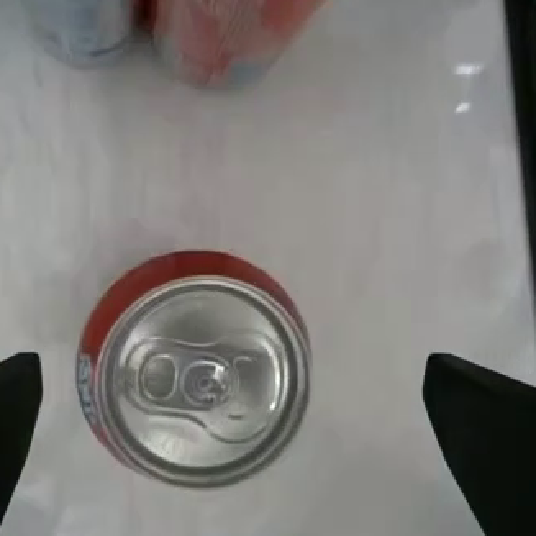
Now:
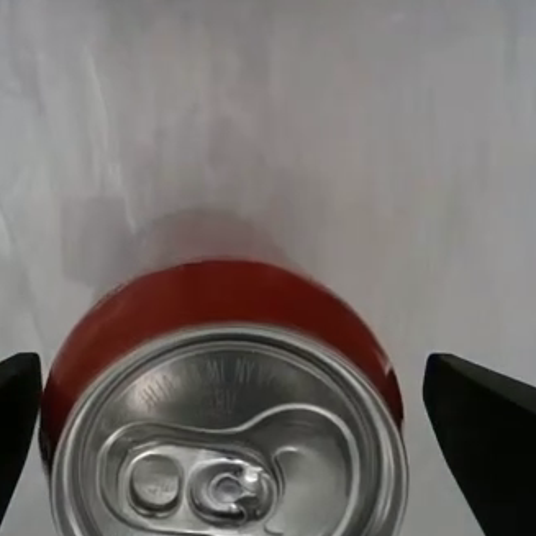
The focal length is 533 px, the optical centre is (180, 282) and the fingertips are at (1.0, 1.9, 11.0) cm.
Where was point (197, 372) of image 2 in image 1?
[187, 308]
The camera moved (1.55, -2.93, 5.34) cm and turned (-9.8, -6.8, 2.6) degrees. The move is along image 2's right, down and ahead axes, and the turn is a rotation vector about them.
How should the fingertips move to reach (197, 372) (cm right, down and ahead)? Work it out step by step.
Same point in image 1: (187, 308)
Lens distortion: small
With the camera's turn undone = (187, 308) rotated by (9.8, 6.8, -2.6) degrees = (250, 214)
Parallax in y = 214 - 372 = -158 px
Pixels from centre = 214 - 282 = -68 px
Depth = (focal length * move down - pixels from centre * move ahead) / parallax = (533 * (-2.93) - (-68) * 5.34) / (-158) = (-1561.69 - (-363.12)) / (-158) = -1198.57 / (-158) = 7.6 cm
Right of the camera = (x - centre x) * depth / focal length = (197 - 180) * 7.6 / 533 = 0.2 cm
Down from the camera = (y - centre y) * depth / focal length = (372 - 282) * 7.6 / 533 = 1.3 cm
From the fingertips = (right, down, depth) - fingertips = (0.2, 1.3, 7.6) - (1.0, 1.9, 11.0) = (-0.8, -0.6, -3.4) cm
If I closed now, would that point be between the fingertips? maybe
